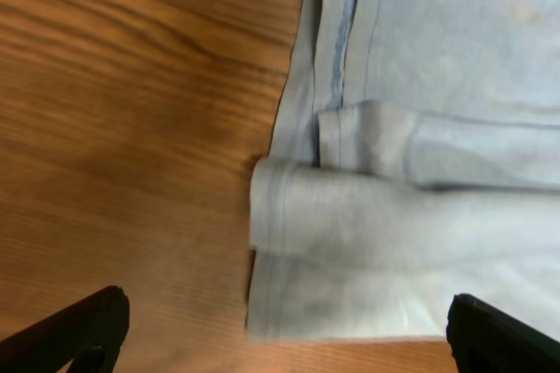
Measured along the approach axis, the fingertips are short of the grey garment at 432,150 by 0.078 m.
To center the grey garment at 432,150 on the tool axis, the gripper moves 0.067 m right and 0.019 m up.
